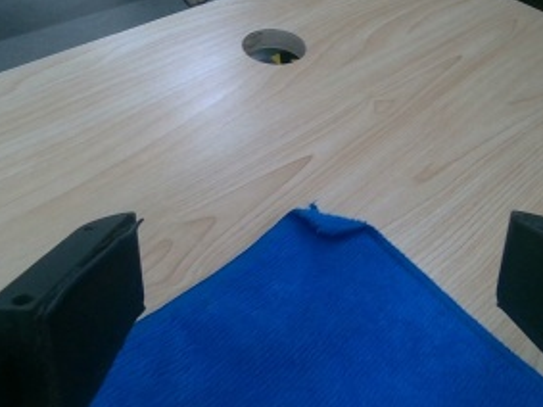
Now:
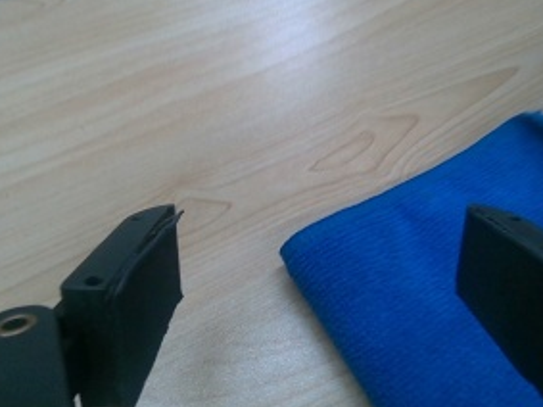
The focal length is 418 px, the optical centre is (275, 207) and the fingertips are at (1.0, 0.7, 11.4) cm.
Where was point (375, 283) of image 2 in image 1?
out of view
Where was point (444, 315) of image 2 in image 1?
out of view
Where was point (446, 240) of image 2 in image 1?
[218, 345]
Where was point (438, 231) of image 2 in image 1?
[211, 336]
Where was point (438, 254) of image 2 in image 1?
[211, 359]
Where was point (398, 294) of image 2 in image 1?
out of view
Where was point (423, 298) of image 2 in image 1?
out of view
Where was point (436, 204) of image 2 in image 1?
[213, 309]
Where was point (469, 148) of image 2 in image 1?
[251, 246]
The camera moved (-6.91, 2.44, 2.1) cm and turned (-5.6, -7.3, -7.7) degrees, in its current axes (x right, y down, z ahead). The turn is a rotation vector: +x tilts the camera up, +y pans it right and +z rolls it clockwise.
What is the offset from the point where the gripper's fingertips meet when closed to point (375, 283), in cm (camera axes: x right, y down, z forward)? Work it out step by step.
Same point in image 1: out of view, so can't triangulate
Estimated depth ≈ 14.1 cm
Right of the camera = (x − centre x) × depth ÷ focal length = (375 − 275) × 14.1 ÷ 418 = 3.4 cm
Down from the camera = (y − centre y) × depth ÷ focal length = (283 − 207) × 14.1 ÷ 418 = 2.6 cm
Offset = (right, down, depth) − fingertips = (3.4, 2.6, 14.1) − (1.0, 0.7, 11.4) = (2.4, 1.9, 2.7) cm
Between the fingers? no
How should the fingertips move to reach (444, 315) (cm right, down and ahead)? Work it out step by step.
Same point in image 1: out of view, so can't triangulate
Estimated depth ≈ 13.1 cm
Right of the camera = (x − centre x) × depth ÷ focal length = (444 − 275) × 13.1 ÷ 418 = 5.3 cm
Down from the camera = (y − centre y) × depth ÷ focal length = (315 − 207) × 13.1 ÷ 418 = 3.4 cm
Offset = (right, down, depth) − fingertips = (5.3, 3.4, 13.1) − (1.0, 0.7, 11.4) = (4.3, 2.7, 1.7) cm
Between the fingers? no
